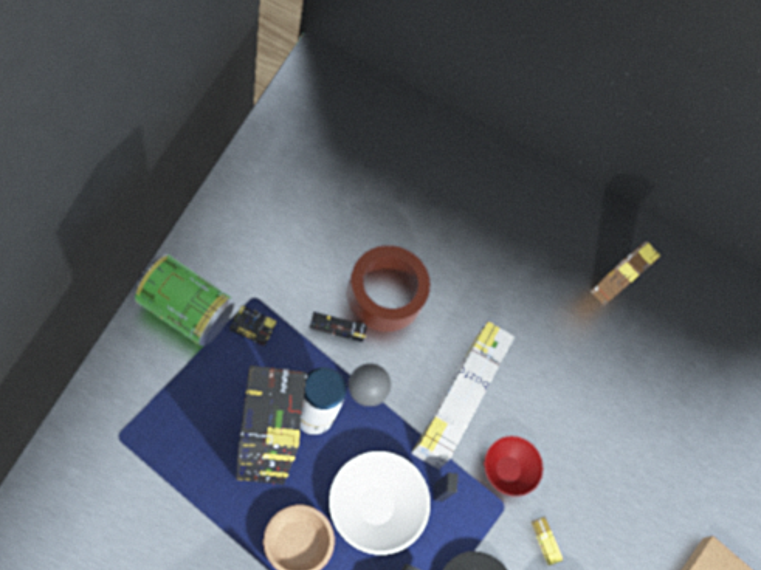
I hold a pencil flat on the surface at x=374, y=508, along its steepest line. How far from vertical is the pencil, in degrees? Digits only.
90

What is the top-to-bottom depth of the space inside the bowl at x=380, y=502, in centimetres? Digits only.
3.3

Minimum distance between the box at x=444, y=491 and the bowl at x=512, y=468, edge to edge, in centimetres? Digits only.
5.2

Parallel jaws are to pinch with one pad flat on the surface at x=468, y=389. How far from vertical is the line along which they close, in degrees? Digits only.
0

